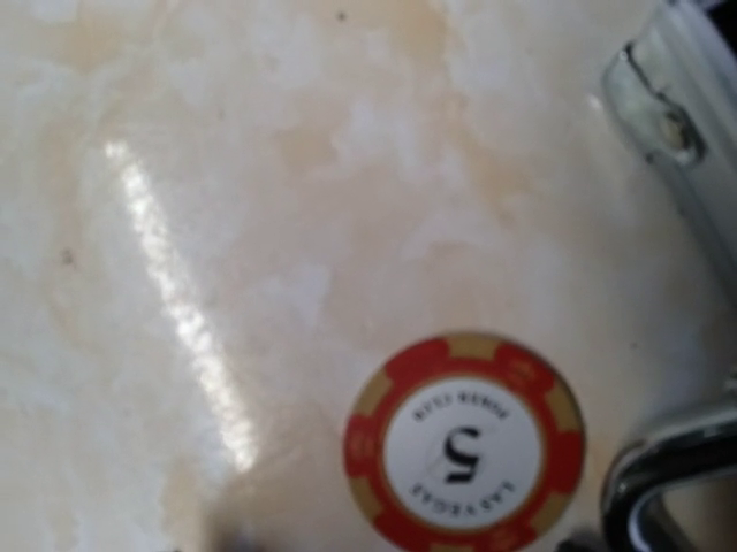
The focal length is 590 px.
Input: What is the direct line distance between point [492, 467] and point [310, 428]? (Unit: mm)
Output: 32mm
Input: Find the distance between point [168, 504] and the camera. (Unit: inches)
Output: 4.1in
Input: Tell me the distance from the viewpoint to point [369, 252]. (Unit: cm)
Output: 9.9cm
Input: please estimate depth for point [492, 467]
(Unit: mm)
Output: 96mm
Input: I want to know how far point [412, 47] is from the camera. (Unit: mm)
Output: 98mm
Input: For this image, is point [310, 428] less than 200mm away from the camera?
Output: yes
